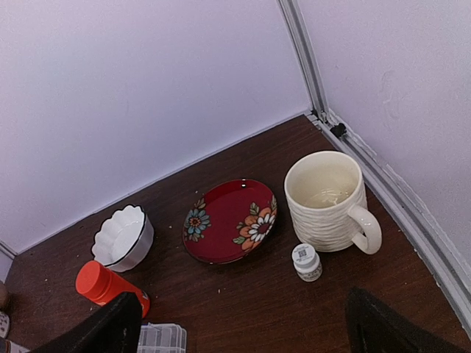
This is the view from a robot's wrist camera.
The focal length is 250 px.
Operator: remaining end effector advance to the cream mug at [327, 198]?
a) 80 centimetres
b) 41 centimetres
c) 11 centimetres
d) 22 centimetres
Robot: d)
Operator: Horizontally speaking, is the cream mug at [327, 198] right of the tool tip?
a) No
b) Yes
Robot: b)
